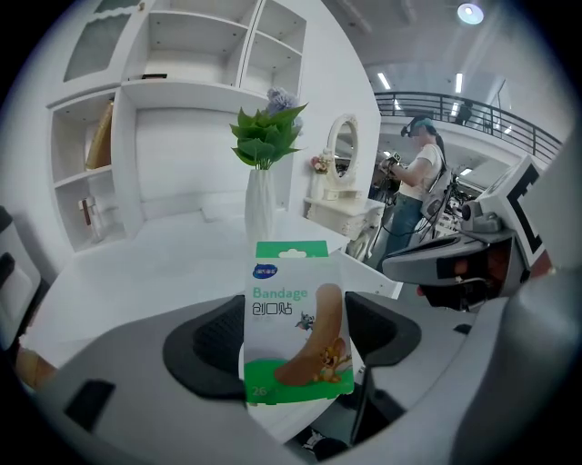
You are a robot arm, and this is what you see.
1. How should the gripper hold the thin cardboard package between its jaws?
Gently, without crushing it
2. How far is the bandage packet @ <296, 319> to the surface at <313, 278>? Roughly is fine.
about 3cm
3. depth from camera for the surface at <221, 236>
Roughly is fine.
about 41cm
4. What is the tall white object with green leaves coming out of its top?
A vase
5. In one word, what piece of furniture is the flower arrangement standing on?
Desk
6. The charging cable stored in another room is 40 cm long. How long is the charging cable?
The charging cable is 40 cm long.
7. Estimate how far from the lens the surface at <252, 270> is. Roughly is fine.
about 9cm
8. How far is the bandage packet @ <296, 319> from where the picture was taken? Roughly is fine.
about 8cm
